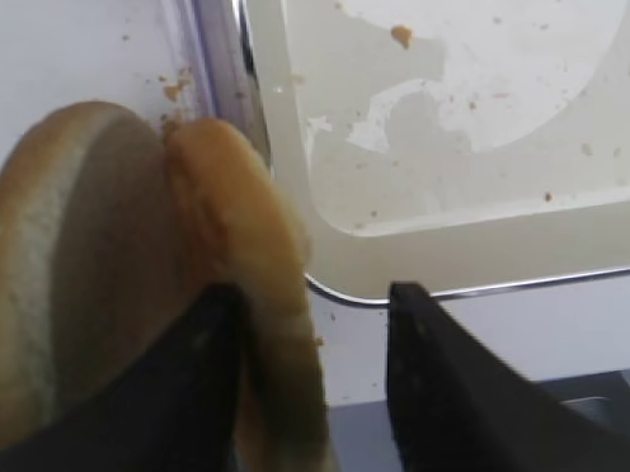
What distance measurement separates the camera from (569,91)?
180 mm

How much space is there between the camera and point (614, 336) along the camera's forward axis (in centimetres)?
22.6

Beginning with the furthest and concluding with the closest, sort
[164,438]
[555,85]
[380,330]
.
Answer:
[380,330]
[555,85]
[164,438]

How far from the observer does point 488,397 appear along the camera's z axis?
0.079 m

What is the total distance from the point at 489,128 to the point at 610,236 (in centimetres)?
4.9

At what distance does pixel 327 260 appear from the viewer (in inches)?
7.51

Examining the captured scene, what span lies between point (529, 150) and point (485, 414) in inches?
5.14

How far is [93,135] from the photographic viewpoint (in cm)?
12.7

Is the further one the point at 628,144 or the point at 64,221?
the point at 628,144

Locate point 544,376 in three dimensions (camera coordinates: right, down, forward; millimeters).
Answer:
(83, 51, 233)

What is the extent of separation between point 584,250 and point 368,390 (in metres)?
0.092

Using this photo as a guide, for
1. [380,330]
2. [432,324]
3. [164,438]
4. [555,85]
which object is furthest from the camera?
[380,330]

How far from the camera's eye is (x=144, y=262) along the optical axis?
145 millimetres

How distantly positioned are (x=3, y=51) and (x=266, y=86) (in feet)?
0.238

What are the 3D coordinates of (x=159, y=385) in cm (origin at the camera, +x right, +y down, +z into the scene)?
(-2.0, 1.9, 8.2)

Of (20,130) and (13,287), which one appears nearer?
(13,287)

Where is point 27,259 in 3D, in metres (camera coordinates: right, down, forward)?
(-0.050, 0.004, 0.109)

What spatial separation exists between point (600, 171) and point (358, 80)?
0.081 meters

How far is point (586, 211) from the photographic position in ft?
0.646

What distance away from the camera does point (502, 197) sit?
195mm

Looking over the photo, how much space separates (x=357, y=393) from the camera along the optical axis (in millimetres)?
233

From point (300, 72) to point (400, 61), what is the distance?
0.029 metres

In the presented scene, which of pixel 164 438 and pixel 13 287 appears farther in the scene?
pixel 13 287
